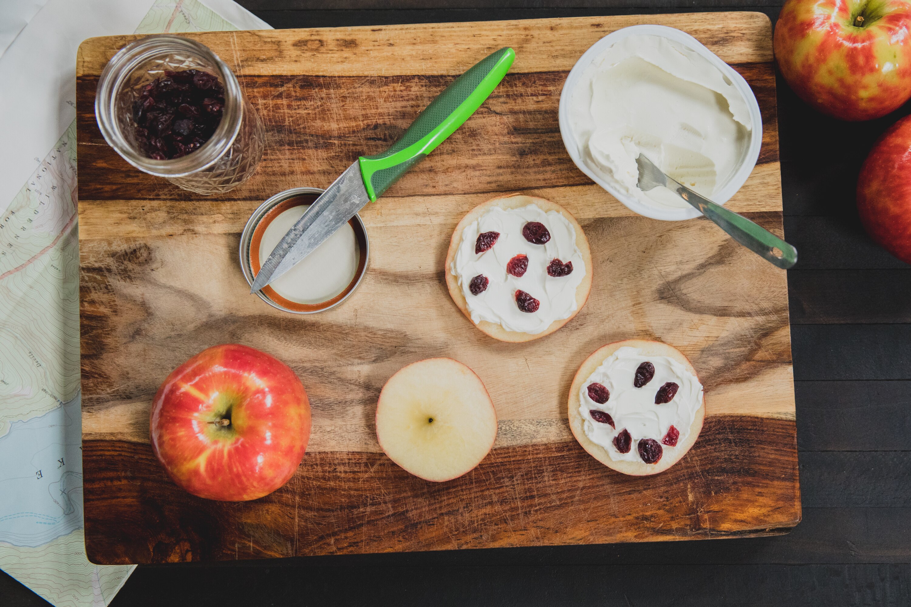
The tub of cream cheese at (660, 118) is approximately 4.5 inches in width.
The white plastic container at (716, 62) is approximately 4.4 inches in width.
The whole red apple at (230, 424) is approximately 3.2 inches in width.
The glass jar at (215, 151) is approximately 2.8 inches in width.
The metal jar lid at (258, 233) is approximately 2.9 inches in width.
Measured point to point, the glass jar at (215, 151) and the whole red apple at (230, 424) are 5.5 inches apart.
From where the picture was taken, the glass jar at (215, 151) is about 12.8 inches away.
